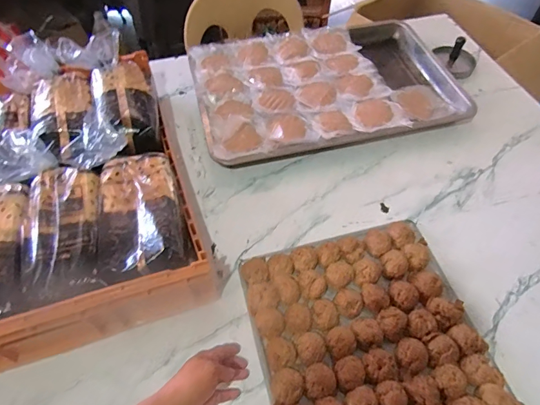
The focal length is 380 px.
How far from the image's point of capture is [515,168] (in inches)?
31.20

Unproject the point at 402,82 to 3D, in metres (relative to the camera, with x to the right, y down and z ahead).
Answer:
(0.335, -0.302, 0.968)

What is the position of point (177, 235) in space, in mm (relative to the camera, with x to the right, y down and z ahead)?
(-135, 47, 559)

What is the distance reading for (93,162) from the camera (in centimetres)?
63.9

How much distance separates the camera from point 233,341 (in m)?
0.59

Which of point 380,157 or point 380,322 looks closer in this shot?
point 380,322

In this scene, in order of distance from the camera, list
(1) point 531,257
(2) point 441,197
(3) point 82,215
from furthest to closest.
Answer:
(2) point 441,197, (1) point 531,257, (3) point 82,215

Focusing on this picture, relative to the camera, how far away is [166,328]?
1.952ft

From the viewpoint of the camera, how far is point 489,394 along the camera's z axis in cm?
52.8

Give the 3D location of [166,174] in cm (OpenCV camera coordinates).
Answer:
(-16.8, -4.6, 62.5)

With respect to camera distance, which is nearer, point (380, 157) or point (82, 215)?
point (82, 215)

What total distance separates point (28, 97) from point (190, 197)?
1.255 feet

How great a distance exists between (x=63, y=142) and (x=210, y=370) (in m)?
0.47

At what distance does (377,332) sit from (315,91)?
537 millimetres

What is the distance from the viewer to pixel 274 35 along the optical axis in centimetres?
99.9

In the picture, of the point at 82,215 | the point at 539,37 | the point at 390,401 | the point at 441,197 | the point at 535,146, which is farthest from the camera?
the point at 539,37

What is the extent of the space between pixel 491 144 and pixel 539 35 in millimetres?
784

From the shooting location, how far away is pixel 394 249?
0.66 m

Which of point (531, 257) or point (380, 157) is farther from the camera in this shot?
point (380, 157)

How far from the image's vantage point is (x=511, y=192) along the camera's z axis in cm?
75.4

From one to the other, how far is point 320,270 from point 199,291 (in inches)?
7.99

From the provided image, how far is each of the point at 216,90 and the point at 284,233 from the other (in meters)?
0.38

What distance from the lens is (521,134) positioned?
2.811ft
